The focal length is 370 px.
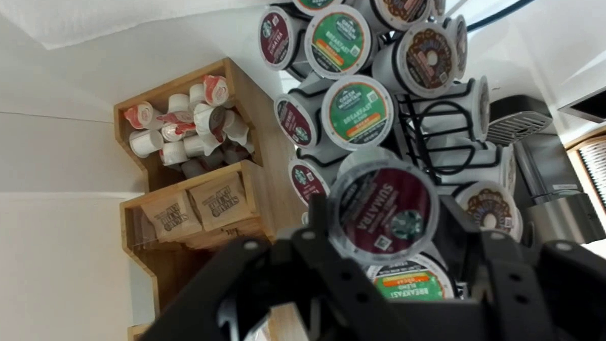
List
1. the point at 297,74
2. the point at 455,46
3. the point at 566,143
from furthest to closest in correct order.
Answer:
the point at 566,143
the point at 297,74
the point at 455,46

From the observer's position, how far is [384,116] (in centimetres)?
24.2

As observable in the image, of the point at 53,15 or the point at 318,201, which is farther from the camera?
the point at 53,15

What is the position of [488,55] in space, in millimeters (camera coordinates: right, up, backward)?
(272, 168, -541)

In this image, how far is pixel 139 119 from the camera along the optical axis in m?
0.470

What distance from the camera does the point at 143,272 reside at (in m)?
0.478

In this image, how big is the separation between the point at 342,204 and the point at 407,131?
0.423 ft

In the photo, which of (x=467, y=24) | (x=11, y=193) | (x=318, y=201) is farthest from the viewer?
(x=467, y=24)

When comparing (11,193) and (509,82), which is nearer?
(11,193)

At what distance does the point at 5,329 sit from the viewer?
379mm

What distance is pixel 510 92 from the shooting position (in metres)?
0.677

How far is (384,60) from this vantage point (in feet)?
0.831

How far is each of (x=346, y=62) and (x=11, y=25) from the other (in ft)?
0.980

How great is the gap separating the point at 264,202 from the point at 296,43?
0.574ft

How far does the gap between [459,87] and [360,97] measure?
80 mm

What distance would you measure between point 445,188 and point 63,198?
1.427 feet

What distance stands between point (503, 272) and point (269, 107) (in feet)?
1.452

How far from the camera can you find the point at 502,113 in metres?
0.684

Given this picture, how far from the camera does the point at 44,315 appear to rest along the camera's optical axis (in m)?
0.404

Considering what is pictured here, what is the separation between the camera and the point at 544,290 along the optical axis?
11.2 cm

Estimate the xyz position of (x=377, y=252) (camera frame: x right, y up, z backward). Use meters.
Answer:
(0.031, -0.034, -0.154)

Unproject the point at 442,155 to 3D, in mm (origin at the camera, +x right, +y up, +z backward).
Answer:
(100, 11, -262)

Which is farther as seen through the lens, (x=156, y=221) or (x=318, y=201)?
(x=156, y=221)
